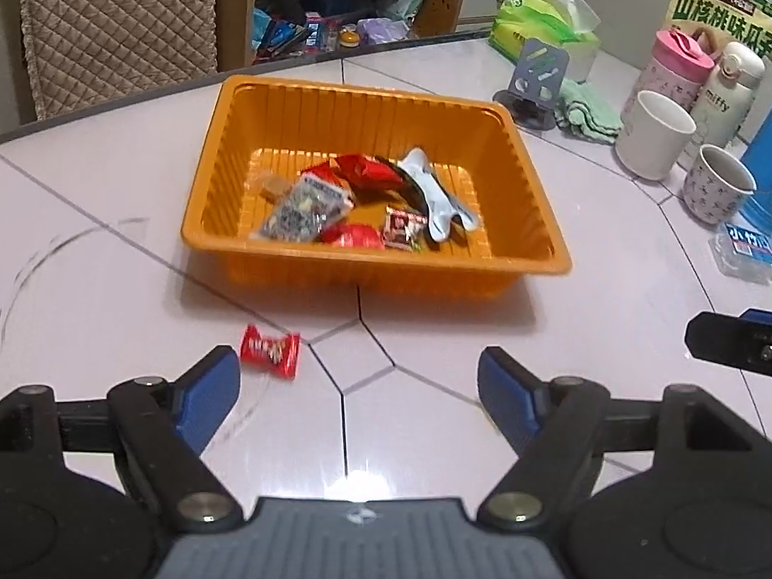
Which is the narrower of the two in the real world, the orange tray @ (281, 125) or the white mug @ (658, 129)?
the white mug
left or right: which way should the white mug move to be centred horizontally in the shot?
left
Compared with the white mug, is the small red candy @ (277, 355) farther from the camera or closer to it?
closer
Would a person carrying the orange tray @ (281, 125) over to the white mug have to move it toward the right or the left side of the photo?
right
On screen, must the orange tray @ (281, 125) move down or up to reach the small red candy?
down
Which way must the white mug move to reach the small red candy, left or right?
left
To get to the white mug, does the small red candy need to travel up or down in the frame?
up
